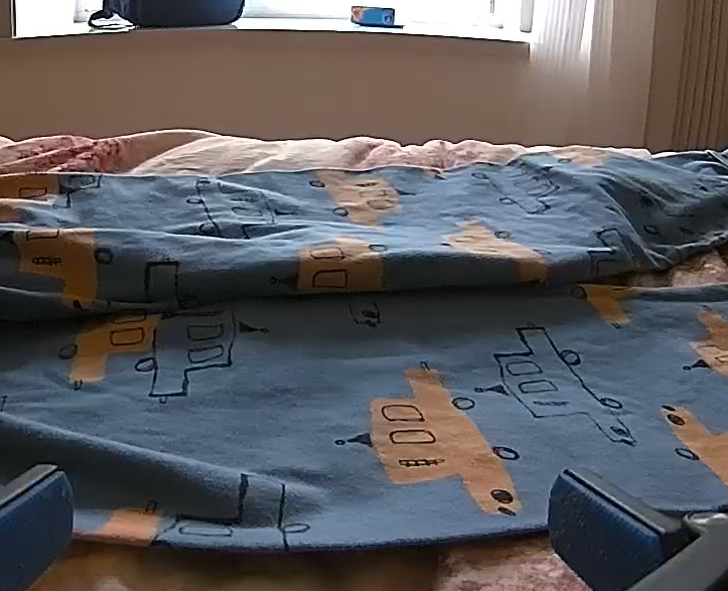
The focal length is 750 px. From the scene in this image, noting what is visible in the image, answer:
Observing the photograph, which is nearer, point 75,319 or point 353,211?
point 75,319

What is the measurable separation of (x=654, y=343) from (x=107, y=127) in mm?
1580

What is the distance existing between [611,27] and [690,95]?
27.0cm

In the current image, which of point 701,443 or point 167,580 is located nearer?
point 167,580

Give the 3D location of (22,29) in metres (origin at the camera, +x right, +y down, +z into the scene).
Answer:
(-0.807, -0.637, 1.582)

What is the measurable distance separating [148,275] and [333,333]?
0.098m

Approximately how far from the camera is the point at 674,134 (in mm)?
1720

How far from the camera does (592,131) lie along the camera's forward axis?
1.718 metres

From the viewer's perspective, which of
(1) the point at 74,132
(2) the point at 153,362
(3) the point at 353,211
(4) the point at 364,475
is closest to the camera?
(4) the point at 364,475

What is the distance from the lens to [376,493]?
26.1cm

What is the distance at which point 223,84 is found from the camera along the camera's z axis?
5.596ft

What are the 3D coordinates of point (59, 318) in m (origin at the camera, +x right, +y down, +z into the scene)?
(-0.154, 0.012, 0.360)

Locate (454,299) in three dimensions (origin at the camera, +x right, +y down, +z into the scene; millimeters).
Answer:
(47, 2, 388)

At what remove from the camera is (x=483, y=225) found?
0.458 meters

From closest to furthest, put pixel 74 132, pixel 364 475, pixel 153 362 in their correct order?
pixel 364 475
pixel 153 362
pixel 74 132

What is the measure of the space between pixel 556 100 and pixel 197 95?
0.864m

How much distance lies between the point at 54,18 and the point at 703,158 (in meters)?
1.729

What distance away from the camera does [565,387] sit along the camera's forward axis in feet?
1.067

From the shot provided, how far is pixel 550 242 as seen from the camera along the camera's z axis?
16.84 inches

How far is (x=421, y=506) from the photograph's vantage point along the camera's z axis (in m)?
0.253

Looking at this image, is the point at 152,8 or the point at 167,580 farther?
the point at 152,8

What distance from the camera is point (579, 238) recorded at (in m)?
0.431

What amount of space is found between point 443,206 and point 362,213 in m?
0.055
